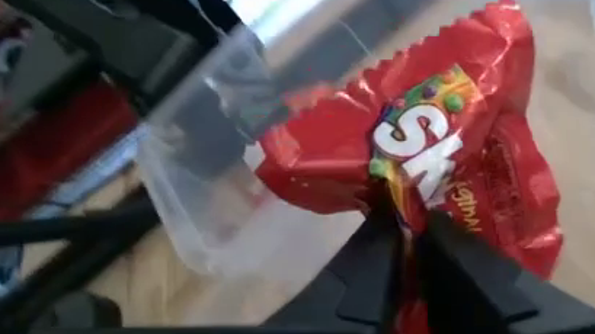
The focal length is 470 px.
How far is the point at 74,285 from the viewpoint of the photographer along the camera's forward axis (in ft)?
1.94

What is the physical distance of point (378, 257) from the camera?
0.254ft

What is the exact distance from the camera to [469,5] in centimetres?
46.6

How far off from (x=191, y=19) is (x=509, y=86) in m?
0.94

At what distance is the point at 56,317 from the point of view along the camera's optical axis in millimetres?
531

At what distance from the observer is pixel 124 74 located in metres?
0.46

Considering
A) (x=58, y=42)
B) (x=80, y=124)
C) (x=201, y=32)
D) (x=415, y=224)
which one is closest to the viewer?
(x=415, y=224)

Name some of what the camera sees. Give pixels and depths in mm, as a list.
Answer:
- red candy packet [434,154]: 97 mm

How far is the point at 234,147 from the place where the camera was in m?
0.54

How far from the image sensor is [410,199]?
97 millimetres

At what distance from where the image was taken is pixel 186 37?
0.48 meters

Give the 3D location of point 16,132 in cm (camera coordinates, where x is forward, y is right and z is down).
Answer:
(216.3, -116.6, -14.8)

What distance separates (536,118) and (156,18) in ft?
2.59

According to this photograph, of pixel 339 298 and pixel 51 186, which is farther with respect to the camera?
pixel 51 186

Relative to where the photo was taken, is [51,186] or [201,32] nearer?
[201,32]

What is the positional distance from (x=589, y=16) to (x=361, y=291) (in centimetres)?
40.7

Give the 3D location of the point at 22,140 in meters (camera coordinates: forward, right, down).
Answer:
(2.206, -1.165, -0.119)

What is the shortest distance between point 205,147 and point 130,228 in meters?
0.14
